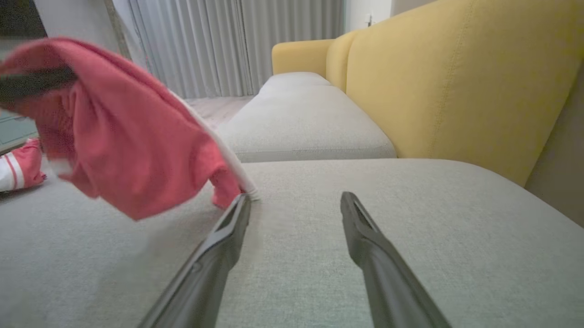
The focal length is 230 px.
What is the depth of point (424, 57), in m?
0.522
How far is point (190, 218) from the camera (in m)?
0.274
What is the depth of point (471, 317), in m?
0.164
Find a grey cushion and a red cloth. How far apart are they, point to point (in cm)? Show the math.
Grey cushion: at (301, 123), depth ≈ 67.9 cm
Red cloth: at (116, 125), depth ≈ 18.5 cm
Offset across the image ≈ 21.8 cm
Depth offset = 67.9 - 18.5 = 49.4 cm
Total distance = √(offset across the image² + depth offset²) = √(21.8² + 49.4²) = 54.0 cm
